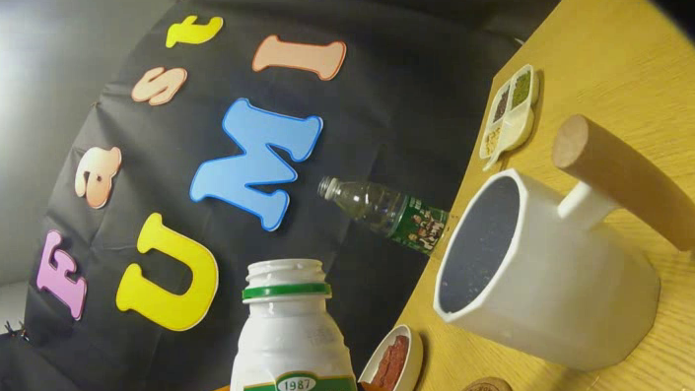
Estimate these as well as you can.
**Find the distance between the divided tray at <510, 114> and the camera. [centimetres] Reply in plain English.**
The depth of the divided tray at <510, 114> is 47 cm.

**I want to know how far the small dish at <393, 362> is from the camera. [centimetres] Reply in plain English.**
The range from the camera to the small dish at <393, 362> is 38 cm.

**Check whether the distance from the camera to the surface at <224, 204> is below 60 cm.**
no

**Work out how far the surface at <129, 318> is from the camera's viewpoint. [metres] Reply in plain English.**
The distance from the camera to the surface at <129, 318> is 0.72 m.

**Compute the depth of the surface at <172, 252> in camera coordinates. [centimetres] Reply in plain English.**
In this image, the depth of the surface at <172, 252> is roughly 77 cm.

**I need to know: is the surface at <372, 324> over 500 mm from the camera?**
yes

